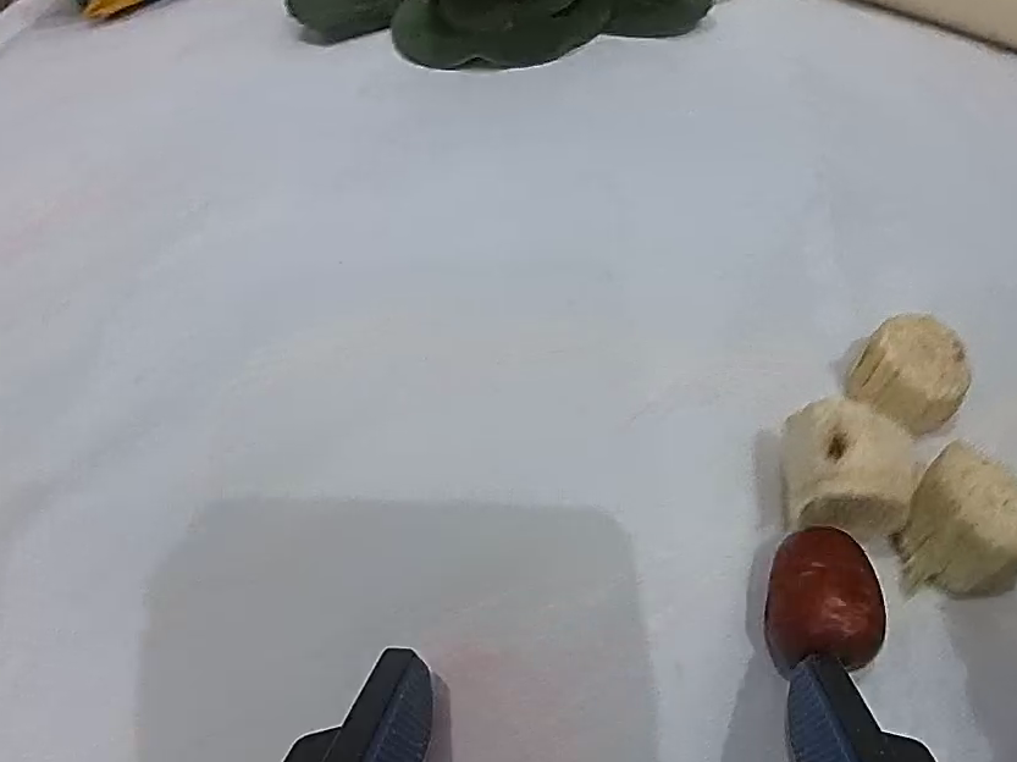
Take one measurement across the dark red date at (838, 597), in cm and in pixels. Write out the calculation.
True span ~ 2.1 cm
Edge pixels: (766, 599), (882, 597)
Span in pixels = sqrt((882 - 766)**2 + (599 - 597)**2) = 116 px
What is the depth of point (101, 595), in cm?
12.7
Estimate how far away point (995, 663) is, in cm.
13.7
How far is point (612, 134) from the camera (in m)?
0.212
